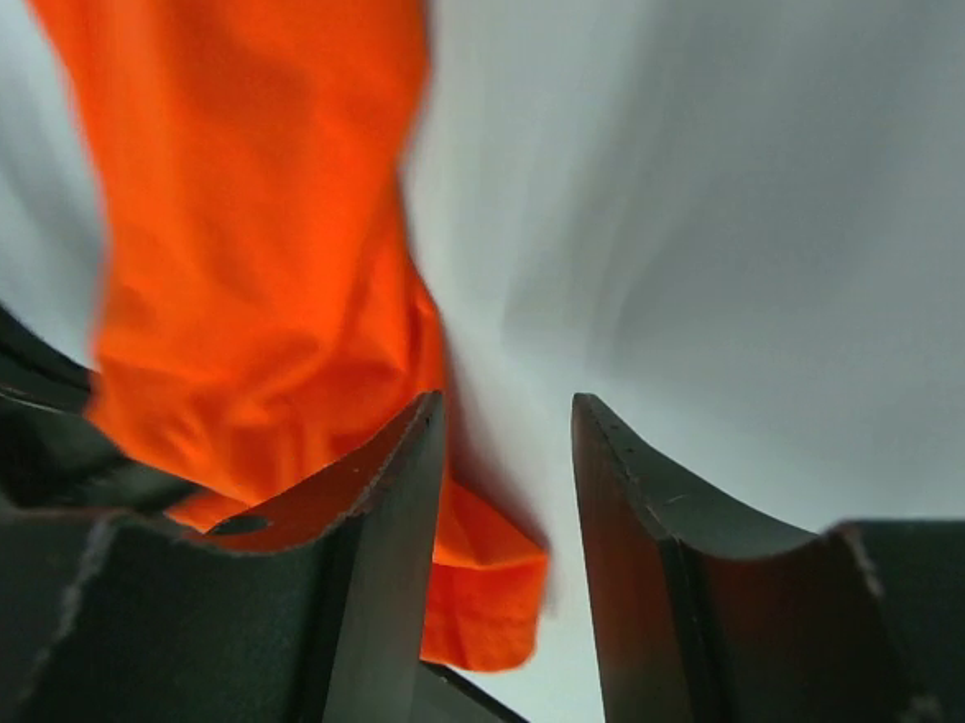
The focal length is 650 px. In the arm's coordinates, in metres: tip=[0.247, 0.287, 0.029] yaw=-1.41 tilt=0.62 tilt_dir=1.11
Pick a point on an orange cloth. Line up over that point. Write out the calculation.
Orange cloth: pixel (247, 66)
Going straight down, the gripper lands at: (544, 367)
Error right in the image ≈ -0.067 m
Error up in the image ≈ 0.070 m
Image right, in the arm's axes = (cos(yaw), sin(yaw)) = (cos(-1.41), sin(-1.41)) = (0.160, -0.987)
Image up, in the arm's axes = (-sin(yaw), cos(yaw)) = (0.987, 0.160)
Move = error right × image right + error up × image up = -0.067 × (0.160, -0.987) + 0.070 × (0.987, 0.160) = (0.058, 0.077) m
Goal = tip + move = (0.247, 0.287) + (0.058, 0.077) = (0.305, 0.364) m
Distance to move = √(0.058² + 0.077²) = 0.096 m
Lined up already (within 0.02 m)? 0.096 ≥ 0.02, so no
